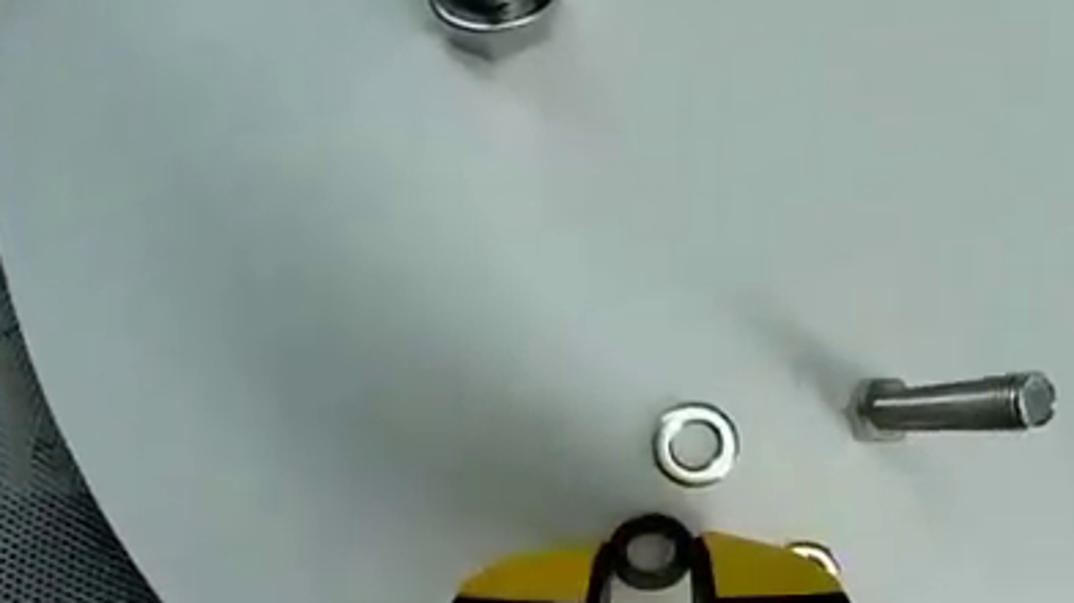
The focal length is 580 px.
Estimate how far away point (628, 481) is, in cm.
12.6
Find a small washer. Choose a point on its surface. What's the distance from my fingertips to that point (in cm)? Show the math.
Where the fingertips would meet: pixel (670, 521), depth ~ 12.8 cm
Small washer: pixel (689, 423), depth ~ 12.9 cm
Ahead = object depth - fingertip depth = 12.9 - 12.8 = 0.1 cm
Right of the fingertips ~ 0.4 cm
Down from the fingertips ~ -2.4 cm
Distance = sqrt(ahead**2 + right**2 + down**2) = sqrt(0.1**2 + 0.4**2 + (-2.4)**2) = 2.4 cm
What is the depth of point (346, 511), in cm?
12.1
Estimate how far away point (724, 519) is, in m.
0.124
